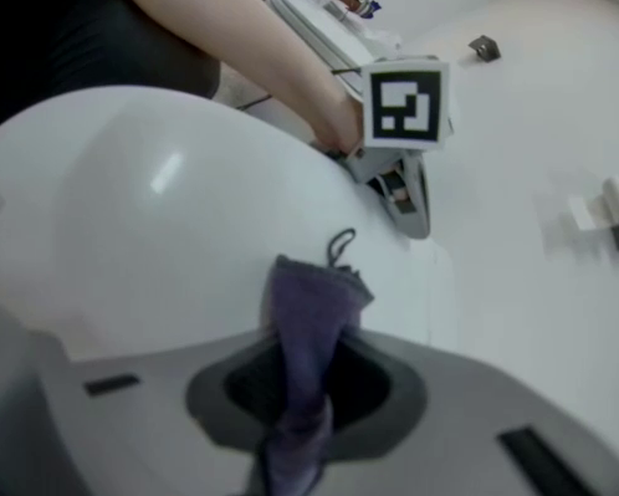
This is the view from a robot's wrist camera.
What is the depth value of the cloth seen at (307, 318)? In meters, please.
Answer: 0.096 m
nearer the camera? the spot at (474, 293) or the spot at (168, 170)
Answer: The spot at (168, 170)
